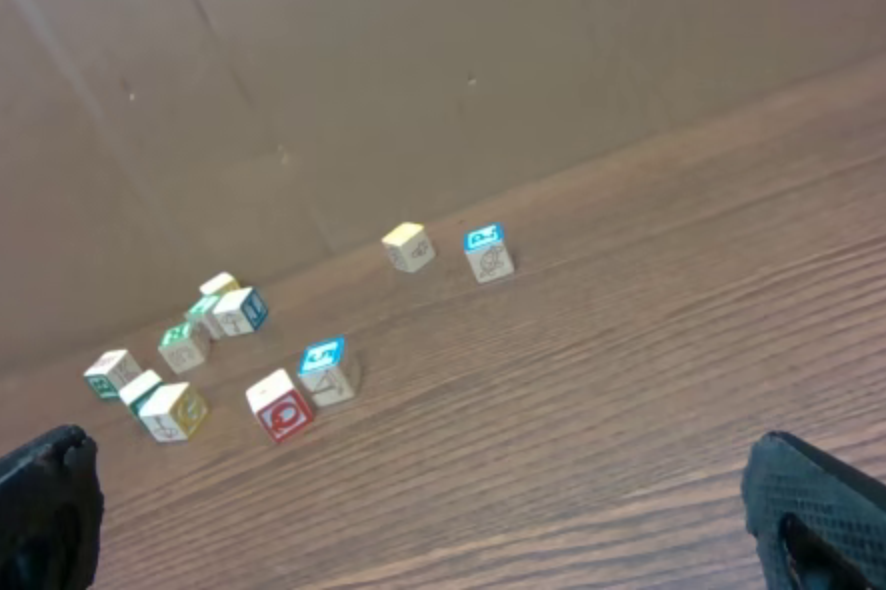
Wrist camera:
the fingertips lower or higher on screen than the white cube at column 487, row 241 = lower
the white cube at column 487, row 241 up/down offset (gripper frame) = 13.9 centimeters down
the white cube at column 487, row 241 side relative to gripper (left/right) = right
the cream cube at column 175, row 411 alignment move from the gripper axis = 19.0 centimeters to the left, 24.0 centimeters down
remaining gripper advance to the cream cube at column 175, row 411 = 29.3 centimeters
